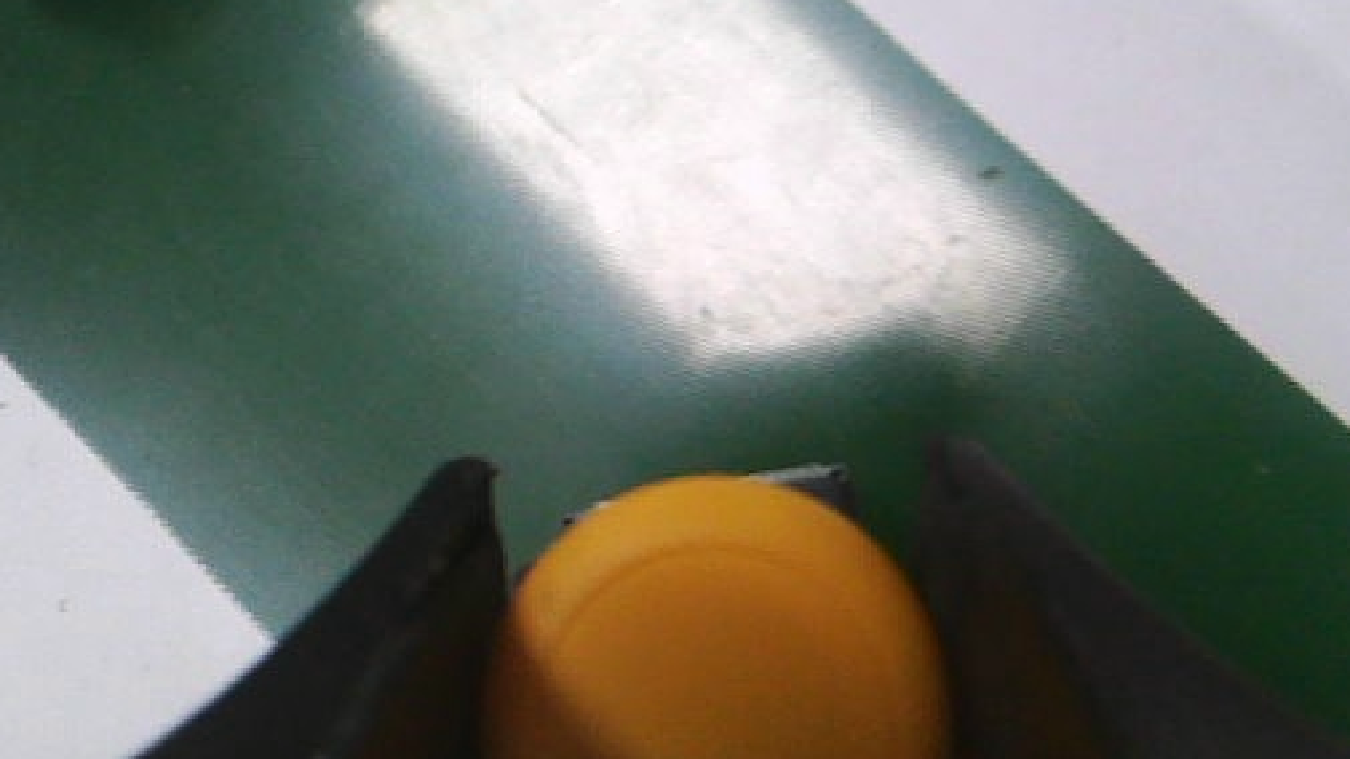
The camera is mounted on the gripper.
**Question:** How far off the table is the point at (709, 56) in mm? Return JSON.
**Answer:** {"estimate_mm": 0}

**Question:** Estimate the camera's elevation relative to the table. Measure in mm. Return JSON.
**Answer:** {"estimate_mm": 228}

